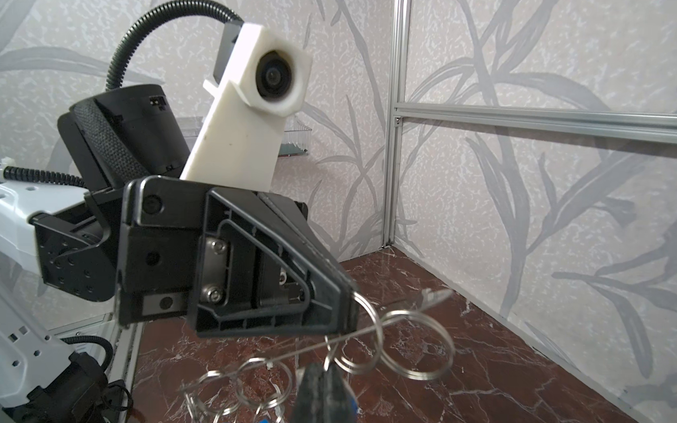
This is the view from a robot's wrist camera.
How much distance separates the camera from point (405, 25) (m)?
0.721 metres

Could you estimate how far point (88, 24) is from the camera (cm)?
45.8 centimetres

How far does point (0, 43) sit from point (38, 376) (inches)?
19.8 inches

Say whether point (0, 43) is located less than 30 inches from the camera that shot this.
yes

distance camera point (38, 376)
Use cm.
28.8 centimetres

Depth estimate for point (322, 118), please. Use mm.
723 millimetres

